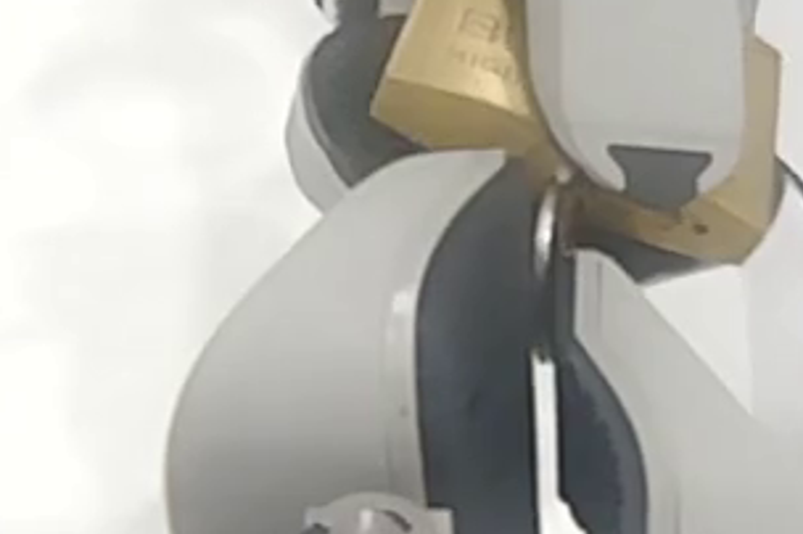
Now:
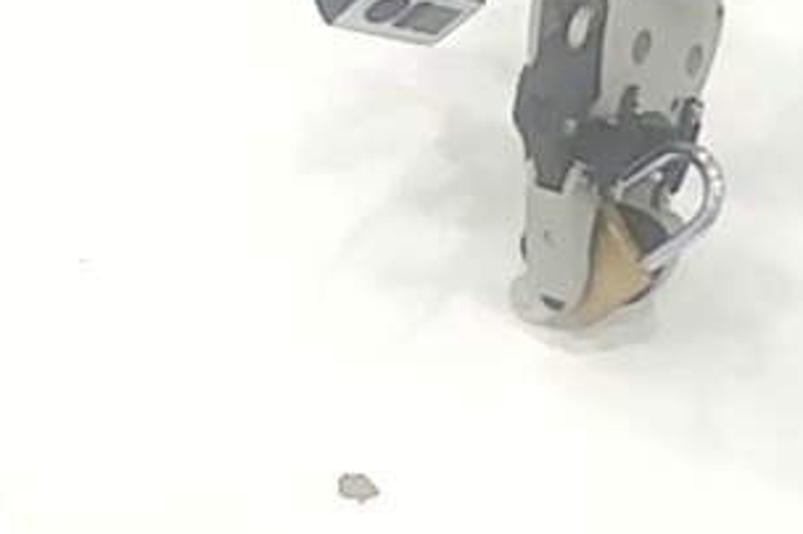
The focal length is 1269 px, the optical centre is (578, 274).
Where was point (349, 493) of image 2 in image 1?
out of view
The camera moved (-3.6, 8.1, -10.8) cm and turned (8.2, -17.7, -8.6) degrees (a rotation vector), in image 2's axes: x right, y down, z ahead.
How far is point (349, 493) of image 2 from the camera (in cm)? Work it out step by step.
In image 1: out of view, so can't triangulate
Estimated depth ≈ 41.4 cm
